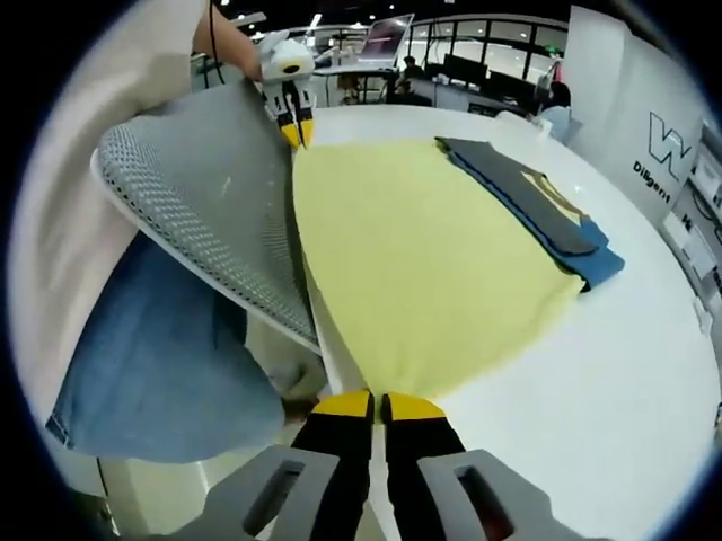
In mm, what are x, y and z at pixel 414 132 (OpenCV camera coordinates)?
(81, -305, 413)

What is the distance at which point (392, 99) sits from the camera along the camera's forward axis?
0.809m

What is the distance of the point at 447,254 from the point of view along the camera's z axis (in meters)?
0.200

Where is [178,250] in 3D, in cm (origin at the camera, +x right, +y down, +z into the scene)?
(-8.6, -1.4, 7.8)

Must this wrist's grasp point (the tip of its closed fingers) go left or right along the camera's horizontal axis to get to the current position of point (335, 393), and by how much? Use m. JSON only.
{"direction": "left", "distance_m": 0.034}

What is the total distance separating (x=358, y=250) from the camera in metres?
0.198

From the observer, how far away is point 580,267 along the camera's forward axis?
0.189m

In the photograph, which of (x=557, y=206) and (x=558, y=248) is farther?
(x=557, y=206)

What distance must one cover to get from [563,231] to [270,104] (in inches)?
17.93

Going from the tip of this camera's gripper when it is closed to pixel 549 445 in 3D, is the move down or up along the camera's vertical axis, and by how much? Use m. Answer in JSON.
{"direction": "down", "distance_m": 0.057}

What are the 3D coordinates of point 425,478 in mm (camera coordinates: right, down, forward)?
(13, 51, 46)

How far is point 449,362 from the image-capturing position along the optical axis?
0.462 ft

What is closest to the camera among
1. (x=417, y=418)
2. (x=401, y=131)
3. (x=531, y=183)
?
(x=417, y=418)

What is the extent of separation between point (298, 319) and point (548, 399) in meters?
0.190

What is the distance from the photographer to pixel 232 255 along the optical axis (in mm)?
113

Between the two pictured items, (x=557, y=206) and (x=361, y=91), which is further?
(x=361, y=91)

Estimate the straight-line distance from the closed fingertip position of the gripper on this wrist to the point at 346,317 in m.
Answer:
0.054

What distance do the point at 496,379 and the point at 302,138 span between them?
15.16 inches

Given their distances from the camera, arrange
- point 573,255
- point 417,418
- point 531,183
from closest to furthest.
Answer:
point 417,418, point 573,255, point 531,183

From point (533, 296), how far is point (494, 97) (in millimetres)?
2714

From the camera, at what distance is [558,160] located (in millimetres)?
494

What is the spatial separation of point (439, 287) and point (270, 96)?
365 millimetres

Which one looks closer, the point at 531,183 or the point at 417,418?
the point at 417,418

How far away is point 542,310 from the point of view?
166mm

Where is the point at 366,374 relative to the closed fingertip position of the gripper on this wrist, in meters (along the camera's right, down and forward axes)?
(-0.016, -0.001, 0.007)

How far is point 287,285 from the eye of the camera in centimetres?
16.6

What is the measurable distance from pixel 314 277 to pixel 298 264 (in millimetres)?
32
